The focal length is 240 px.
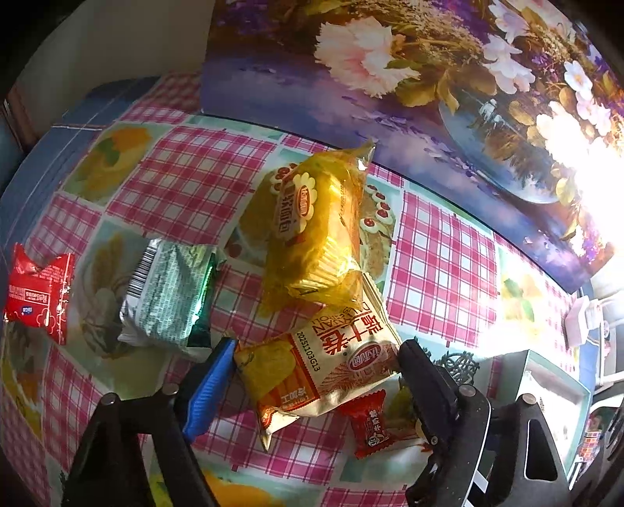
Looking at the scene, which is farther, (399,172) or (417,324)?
(399,172)

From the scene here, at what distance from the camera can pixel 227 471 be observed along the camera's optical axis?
106mm

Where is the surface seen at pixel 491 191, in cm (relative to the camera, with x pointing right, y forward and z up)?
(17.5, 18.2, 8.3)

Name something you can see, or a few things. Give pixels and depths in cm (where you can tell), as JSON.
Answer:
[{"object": "yellow cake packet", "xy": [312, 230], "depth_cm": 11.9}, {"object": "checked table", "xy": [187, 183], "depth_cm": 16.7}, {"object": "red packet", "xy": [39, 291]}, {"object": "silver-green packet", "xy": [167, 296], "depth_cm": 11.3}, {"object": "small red candy", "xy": [368, 423], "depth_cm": 11.9}]

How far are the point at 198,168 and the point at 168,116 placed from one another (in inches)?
4.56

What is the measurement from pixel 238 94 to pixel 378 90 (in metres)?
0.133

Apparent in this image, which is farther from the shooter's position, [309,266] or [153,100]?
[153,100]

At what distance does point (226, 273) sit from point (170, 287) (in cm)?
4.1

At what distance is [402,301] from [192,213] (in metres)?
0.167

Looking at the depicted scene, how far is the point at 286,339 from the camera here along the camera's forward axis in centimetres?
11.3

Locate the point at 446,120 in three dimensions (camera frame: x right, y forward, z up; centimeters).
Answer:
(11.1, 15.0, 13.1)

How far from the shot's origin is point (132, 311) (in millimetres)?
104

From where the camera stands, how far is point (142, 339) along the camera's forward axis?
11.0 centimetres

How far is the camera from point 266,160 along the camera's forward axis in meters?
0.186

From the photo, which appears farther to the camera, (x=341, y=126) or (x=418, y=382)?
(x=341, y=126)

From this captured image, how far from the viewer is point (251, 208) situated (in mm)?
169

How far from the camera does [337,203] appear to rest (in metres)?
0.128

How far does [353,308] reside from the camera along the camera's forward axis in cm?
12.3
